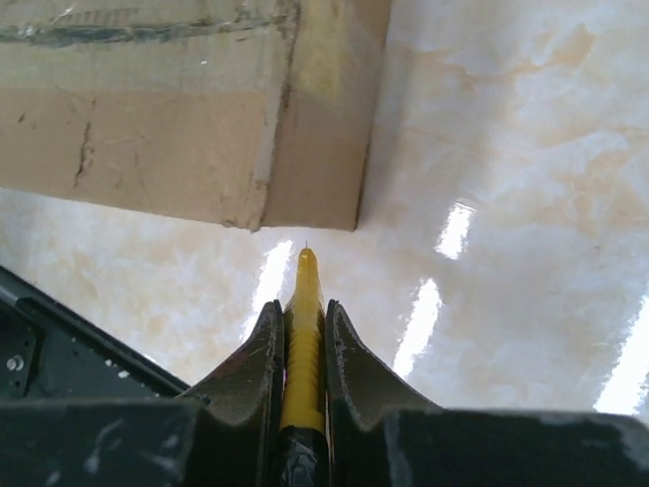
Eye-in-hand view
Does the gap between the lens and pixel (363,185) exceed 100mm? yes
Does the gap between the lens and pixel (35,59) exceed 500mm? no
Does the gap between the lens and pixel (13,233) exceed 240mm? yes
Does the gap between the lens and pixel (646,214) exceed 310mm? no
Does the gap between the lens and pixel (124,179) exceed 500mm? no
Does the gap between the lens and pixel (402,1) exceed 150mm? yes
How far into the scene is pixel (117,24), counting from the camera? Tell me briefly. The distance from the camera to pixel (117,24) is 217mm.
